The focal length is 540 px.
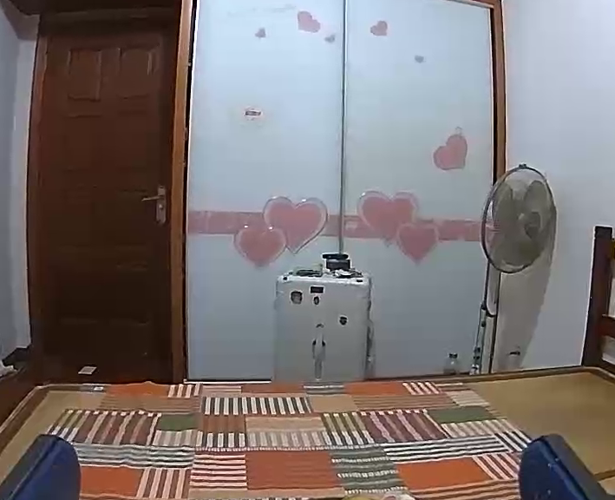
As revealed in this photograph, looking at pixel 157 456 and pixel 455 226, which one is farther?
pixel 455 226

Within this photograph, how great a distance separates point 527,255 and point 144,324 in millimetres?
2028

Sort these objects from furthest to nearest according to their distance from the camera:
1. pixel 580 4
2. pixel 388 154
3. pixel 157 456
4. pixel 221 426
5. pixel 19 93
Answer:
1. pixel 19 93
2. pixel 388 154
3. pixel 580 4
4. pixel 221 426
5. pixel 157 456

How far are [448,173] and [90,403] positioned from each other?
1884mm

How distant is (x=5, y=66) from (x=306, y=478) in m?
2.663

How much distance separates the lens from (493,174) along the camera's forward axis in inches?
99.13

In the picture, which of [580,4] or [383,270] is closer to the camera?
[580,4]

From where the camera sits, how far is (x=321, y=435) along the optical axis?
47.43 inches

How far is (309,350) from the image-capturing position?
2046 millimetres

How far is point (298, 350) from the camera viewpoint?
204.9cm

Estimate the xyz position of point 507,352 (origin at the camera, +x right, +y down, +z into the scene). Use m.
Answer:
(0.949, 0.477, 2.376)

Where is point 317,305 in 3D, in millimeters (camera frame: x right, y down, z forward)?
(40, 209, 2031)

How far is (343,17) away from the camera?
236.0cm

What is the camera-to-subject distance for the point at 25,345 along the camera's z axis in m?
2.773

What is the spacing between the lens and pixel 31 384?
135.3cm

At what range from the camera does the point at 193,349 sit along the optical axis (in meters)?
2.353

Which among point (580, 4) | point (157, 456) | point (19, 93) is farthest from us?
point (19, 93)

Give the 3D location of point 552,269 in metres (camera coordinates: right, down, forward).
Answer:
(1.048, 0.071, 2.111)

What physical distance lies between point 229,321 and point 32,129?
162.1 centimetres

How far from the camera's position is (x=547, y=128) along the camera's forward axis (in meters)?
2.144

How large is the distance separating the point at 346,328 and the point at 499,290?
74.0 cm

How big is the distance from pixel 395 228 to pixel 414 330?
492mm

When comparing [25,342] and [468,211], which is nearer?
[468,211]
